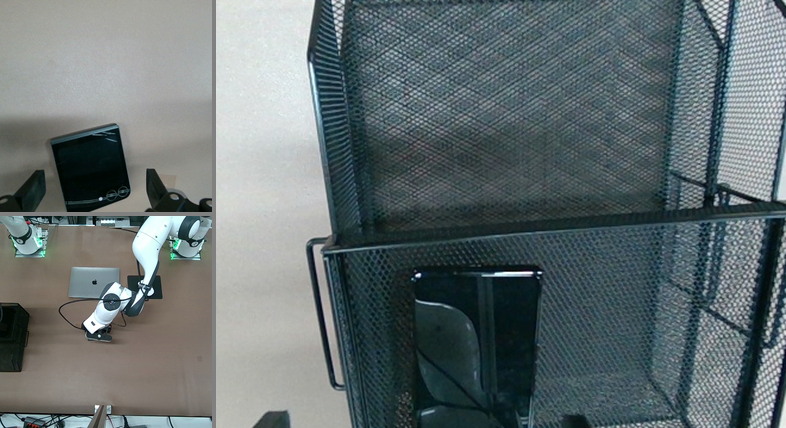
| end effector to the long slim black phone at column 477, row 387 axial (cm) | 9 |
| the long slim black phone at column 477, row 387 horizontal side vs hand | right |
